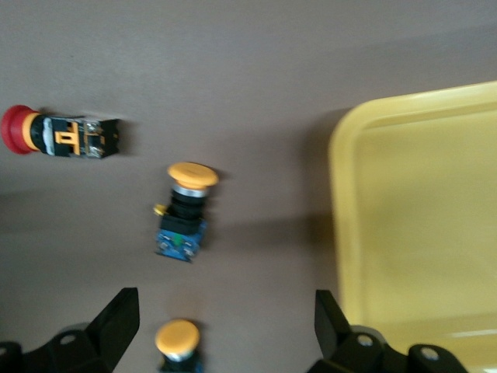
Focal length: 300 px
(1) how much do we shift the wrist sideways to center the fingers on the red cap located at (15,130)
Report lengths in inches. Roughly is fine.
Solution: left 7in
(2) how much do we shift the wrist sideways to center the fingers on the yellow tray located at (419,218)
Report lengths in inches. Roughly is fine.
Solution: right 6in
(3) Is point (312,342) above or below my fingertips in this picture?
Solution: below
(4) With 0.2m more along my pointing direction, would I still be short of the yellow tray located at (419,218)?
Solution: no
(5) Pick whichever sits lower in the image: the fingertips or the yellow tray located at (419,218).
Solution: the fingertips
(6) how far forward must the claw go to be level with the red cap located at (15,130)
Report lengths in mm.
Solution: ~75mm
